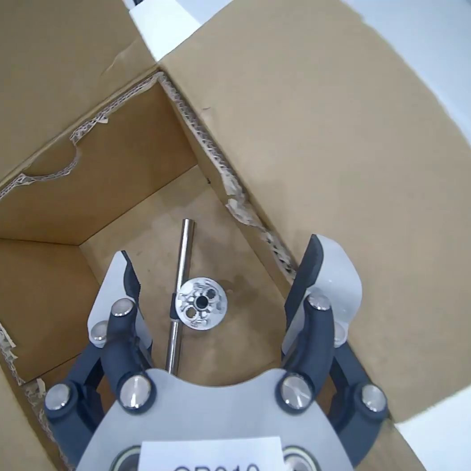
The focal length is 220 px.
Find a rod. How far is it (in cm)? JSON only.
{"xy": [183, 264], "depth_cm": 29.2}
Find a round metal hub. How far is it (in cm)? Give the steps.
Location: (201, 303)
Edges: (175, 303), (227, 303)
Apparent size = 227 - 175 = 52 px
Real size ~ 5.8 cm
Distance = focal length * real size / apparent size = 220 * 5.8 / 52 = 24.5 cm
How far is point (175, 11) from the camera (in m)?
0.349
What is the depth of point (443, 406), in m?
0.259
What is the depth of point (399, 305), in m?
0.128
